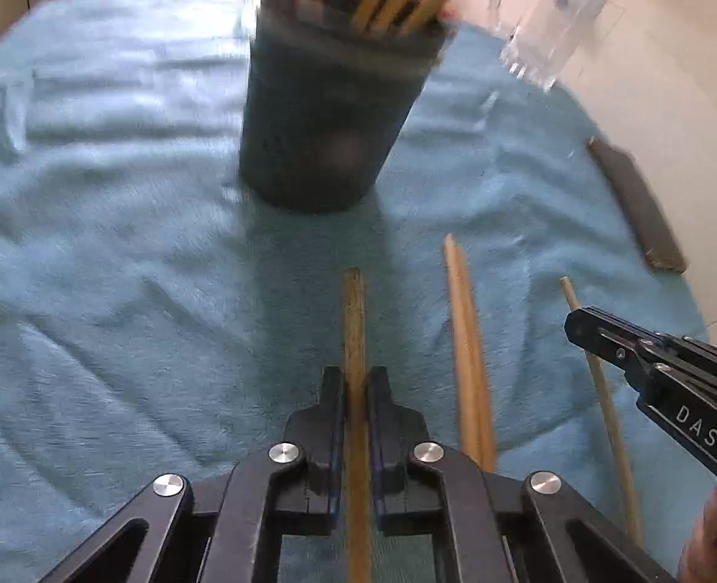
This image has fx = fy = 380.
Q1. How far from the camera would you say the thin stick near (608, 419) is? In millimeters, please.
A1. 173 mm

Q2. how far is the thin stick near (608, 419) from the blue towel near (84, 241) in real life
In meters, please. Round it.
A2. 0.29 m

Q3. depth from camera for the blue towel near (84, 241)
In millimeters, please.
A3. 140 mm

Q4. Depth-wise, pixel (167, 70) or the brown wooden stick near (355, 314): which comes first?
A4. The brown wooden stick near (355, 314)

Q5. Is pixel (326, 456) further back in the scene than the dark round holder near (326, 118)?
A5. No

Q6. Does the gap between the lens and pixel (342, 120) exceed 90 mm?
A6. Yes

